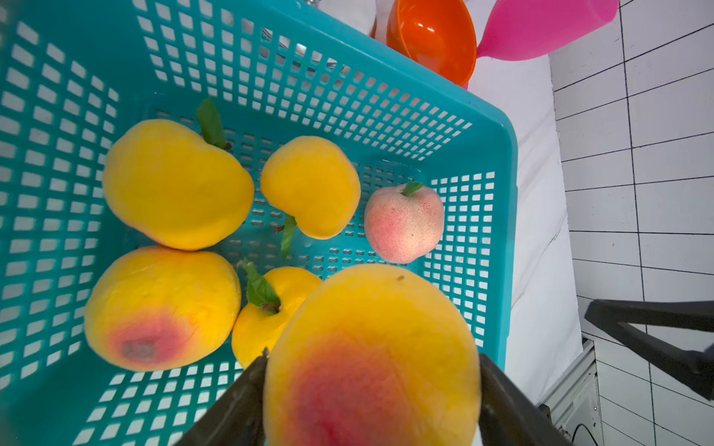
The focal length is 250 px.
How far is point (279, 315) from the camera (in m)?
0.171
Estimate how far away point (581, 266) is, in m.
0.523
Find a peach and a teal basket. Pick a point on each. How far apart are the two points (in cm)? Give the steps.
Peach: pixel (373, 377), depth ≈ 6.3 cm
Teal basket: pixel (102, 65), depth ≈ 15.3 cm
Difference in the image plane ≈ 20.6 cm
Depth difference = 15.3 - 6.3 = 9.0 cm
Distance = √(difference in the image plane² + depth difference²) = √(20.6² + 9.0²) = 22.5 cm
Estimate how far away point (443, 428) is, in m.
0.062
